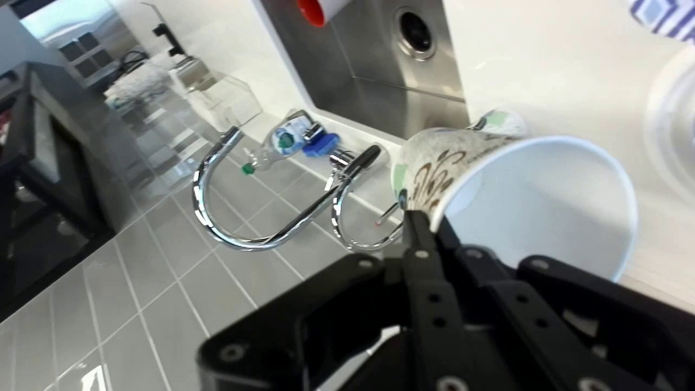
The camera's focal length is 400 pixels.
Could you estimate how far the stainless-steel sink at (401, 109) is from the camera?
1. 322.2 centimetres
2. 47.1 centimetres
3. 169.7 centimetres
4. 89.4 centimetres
4. 89.4 centimetres
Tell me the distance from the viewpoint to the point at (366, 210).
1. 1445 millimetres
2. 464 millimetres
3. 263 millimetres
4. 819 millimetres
4. 819 millimetres
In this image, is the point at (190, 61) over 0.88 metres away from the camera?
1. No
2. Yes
2. Yes
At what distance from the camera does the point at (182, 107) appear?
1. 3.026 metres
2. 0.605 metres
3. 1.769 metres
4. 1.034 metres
3. 1.769 metres
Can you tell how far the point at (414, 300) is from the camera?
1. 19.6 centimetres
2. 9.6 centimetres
2. 9.6 centimetres
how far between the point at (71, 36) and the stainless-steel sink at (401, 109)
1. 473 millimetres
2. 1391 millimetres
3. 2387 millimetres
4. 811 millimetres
3. 2387 millimetres
